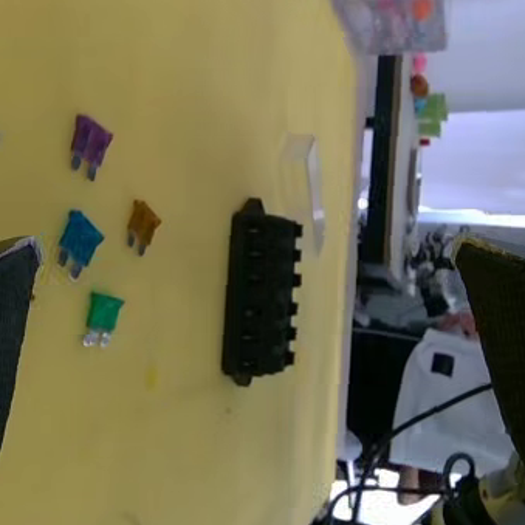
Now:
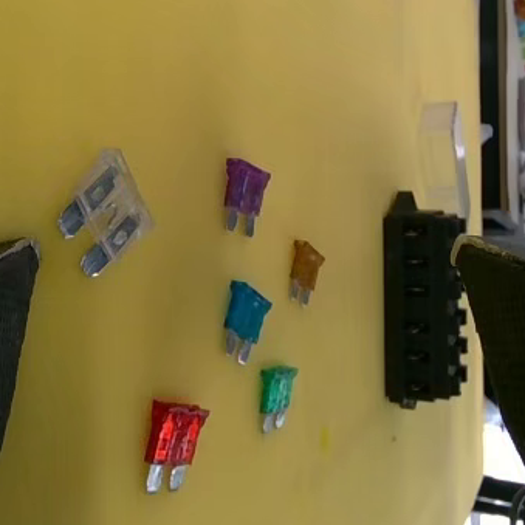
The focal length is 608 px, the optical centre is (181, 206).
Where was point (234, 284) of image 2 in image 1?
[72, 212]
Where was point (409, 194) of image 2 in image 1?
[258, 200]
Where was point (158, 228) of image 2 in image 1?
[8, 144]
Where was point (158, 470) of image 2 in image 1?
out of view
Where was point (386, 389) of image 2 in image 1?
[222, 362]
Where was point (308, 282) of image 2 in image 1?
[145, 237]
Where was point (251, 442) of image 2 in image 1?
[76, 349]
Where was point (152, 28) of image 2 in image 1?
[22, 0]
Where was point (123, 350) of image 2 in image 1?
out of view
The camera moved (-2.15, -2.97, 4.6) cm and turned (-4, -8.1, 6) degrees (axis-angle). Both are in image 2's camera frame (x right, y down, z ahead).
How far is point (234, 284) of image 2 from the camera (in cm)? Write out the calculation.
Match in image 1: (72, 212)
Lens distortion: small
Corrected for the turn = (72, 212) rotated by (4, 8.1, -6) degrees = (158, 176)
Disparity in y = 176 − 284 = -108 px
Pixels from centre = 176 − 206 = -30 px
Depth = (focal length × move down − pixels from centre × move ahead) ÷ disparity = (608 × (-2.97) − (-30) × 4.6) ÷ (-108) = (-1805.76 − (-138)) ÷ (-108) = -1667.76 ÷ (-108) = 15.4 cm
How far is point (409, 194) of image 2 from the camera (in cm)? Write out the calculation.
Match in image 1: (258, 200)
Lens distortion: small
Corrected for the turn = (258, 200) rotated by (4, 8.1, -6) degrees = (344, 144)
Disparity in x = 344 − 409 = -65 px
Pixels from centre = 344 − 181 = 163 px
Depth = (focal length × move right − pixels from centre × move ahead) ÷ disparity = (608 × (-2.15) − 163 × 4.6) ÷ (-65) = (-1307.2 − 749.8) ÷ (-65) = -2057 ÷ (-65) = 31.6 cm
